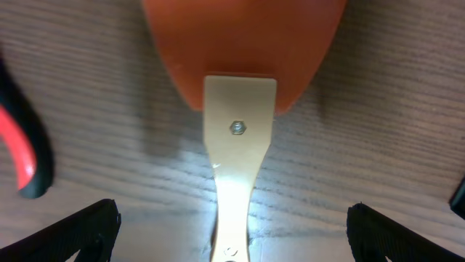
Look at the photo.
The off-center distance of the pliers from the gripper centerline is 0.107 metres left.
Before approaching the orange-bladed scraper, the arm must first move 0.005 metres right and 0.059 metres up.
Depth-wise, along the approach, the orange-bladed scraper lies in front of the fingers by 0.045 metres.
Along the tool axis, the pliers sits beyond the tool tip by 0.036 metres.
